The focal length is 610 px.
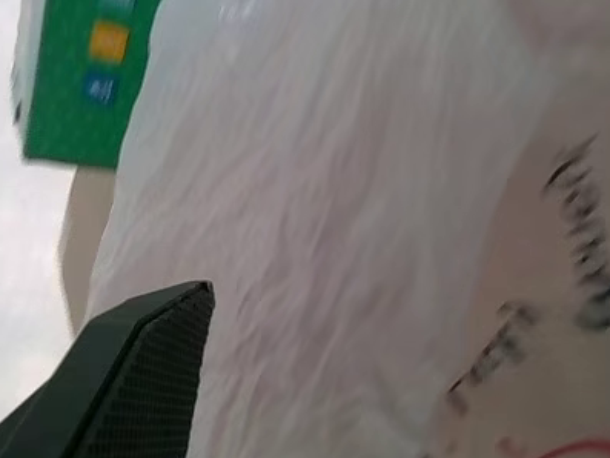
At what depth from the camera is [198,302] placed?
9.8cm

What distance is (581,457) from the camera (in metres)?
0.122

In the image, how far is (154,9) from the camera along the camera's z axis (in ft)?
1.143

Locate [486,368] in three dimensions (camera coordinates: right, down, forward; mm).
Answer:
(45, 34, 146)

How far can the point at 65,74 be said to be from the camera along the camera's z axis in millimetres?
347

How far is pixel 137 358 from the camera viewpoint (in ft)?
0.235

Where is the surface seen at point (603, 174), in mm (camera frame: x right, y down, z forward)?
(64, -12, 126)

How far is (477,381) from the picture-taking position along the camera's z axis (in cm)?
14.8

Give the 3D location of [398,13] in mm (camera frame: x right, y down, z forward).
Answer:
(28, -64, 183)

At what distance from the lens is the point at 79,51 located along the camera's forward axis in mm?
344

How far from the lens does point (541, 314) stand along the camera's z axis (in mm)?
134

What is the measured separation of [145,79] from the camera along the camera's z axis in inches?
13.78
